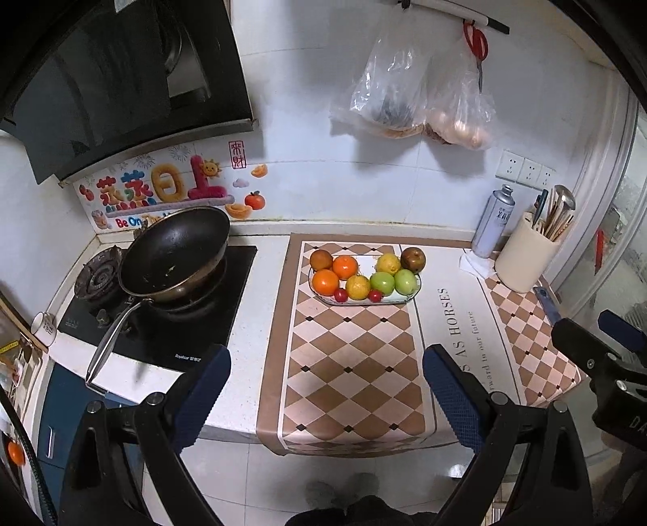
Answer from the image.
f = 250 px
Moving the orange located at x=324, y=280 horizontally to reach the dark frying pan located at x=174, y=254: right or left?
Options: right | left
left

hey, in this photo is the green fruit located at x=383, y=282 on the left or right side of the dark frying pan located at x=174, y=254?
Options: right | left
right

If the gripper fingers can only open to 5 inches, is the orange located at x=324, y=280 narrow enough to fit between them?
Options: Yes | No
Yes

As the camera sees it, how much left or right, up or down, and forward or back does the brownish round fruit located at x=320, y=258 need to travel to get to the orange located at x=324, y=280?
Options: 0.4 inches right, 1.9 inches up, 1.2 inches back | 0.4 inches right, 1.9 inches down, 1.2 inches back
0.4 inches right, 1.9 inches down, 1.2 inches back

